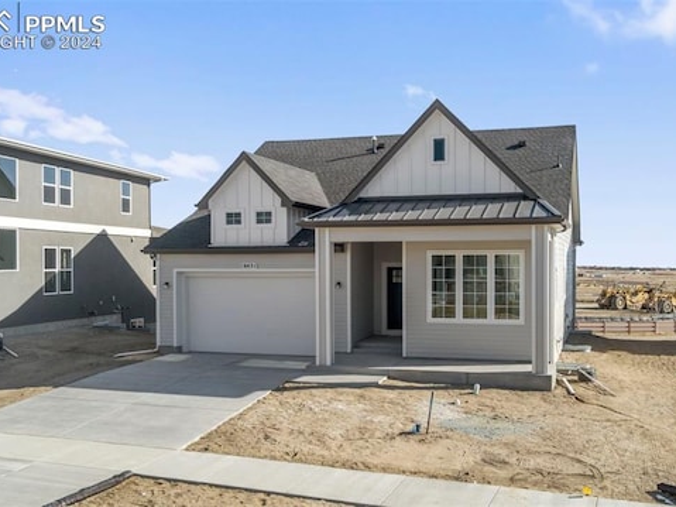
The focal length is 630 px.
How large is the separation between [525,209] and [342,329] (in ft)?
18.4

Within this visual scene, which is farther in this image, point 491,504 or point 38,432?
point 38,432

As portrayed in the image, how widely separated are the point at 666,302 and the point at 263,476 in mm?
39746

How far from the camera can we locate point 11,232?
20326mm

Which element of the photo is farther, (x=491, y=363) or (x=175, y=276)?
(x=175, y=276)

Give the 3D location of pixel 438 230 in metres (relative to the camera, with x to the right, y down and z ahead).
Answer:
(2.20, -0.49, 13.70)

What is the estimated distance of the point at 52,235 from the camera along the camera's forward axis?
2192 cm

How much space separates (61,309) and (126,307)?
320 centimetres

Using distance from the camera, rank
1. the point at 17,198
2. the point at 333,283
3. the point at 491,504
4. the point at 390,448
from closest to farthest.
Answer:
1. the point at 491,504
2. the point at 390,448
3. the point at 333,283
4. the point at 17,198

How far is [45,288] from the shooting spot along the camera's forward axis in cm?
2166

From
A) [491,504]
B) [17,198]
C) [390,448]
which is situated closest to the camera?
[491,504]

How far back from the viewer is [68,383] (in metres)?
13.9

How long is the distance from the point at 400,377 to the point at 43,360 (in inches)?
375

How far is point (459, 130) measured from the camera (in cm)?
1471

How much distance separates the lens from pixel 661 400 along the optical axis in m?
12.2

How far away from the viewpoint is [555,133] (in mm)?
19631

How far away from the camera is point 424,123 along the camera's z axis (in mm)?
14943

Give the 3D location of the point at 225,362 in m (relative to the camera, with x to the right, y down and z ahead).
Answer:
(-2.76, 2.68, 15.76)

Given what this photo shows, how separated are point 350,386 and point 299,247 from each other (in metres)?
4.40

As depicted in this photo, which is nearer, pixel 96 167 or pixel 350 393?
pixel 350 393

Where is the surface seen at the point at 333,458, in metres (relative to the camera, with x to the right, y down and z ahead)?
(-0.05, 2.91, 8.99)

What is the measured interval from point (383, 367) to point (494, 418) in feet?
11.8

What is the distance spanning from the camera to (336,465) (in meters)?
8.66
